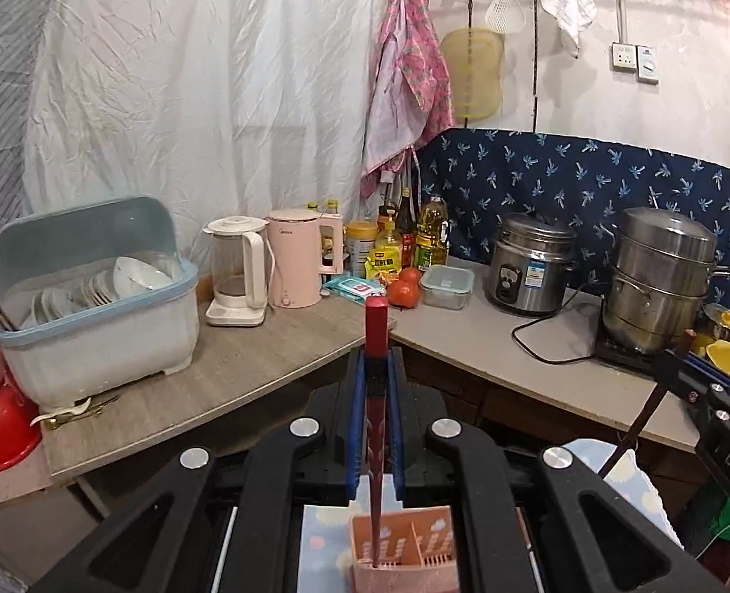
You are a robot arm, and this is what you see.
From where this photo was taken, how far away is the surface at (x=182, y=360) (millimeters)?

623 millimeters

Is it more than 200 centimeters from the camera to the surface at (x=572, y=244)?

nope

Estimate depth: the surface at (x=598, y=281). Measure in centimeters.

107.1 centimeters

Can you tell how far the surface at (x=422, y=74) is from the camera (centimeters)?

108.6 centimeters

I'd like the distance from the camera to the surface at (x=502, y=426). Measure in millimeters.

867 millimeters

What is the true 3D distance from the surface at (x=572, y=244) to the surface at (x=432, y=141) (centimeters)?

69.5 centimeters

